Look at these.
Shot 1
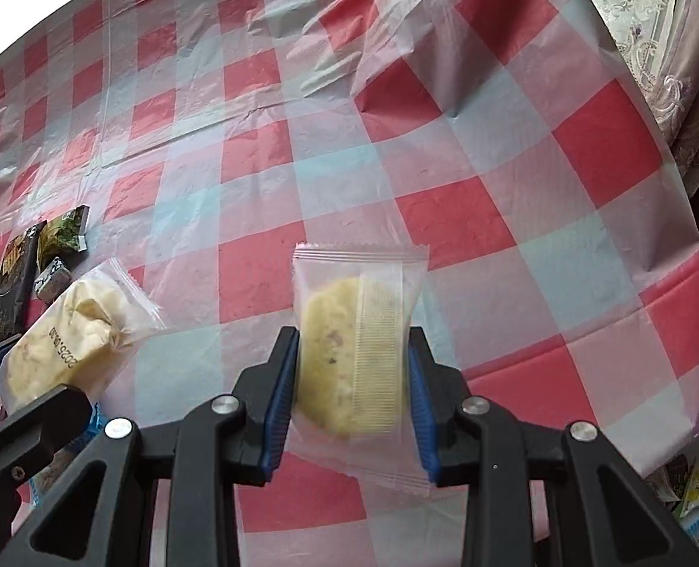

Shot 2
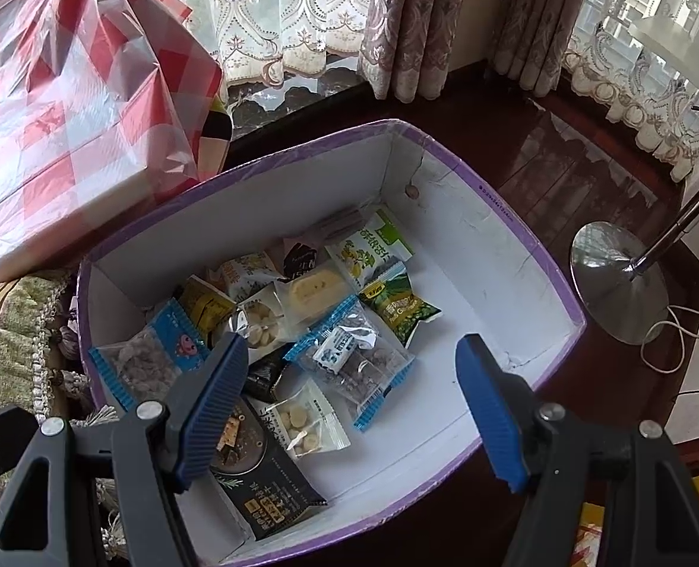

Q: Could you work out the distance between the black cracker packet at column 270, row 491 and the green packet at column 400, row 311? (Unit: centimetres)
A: around 18.7 centimetres
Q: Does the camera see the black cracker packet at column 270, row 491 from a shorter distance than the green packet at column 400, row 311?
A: yes
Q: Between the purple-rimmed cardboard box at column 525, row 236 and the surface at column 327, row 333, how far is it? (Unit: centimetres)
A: around 17.6 centimetres
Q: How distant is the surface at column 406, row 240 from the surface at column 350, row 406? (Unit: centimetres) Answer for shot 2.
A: around 17.9 centimetres
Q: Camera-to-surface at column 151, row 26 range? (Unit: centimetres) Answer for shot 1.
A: around 31.7 centimetres
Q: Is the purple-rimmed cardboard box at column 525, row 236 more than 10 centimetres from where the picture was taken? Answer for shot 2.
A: yes
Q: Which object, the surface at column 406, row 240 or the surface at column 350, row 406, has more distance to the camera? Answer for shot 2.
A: the surface at column 406, row 240
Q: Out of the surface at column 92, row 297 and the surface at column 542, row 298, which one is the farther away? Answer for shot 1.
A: the surface at column 542, row 298
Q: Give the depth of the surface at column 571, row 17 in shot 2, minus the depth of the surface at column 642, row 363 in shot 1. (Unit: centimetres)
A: 72.7 centimetres
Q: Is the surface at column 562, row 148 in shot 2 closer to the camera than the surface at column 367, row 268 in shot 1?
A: no
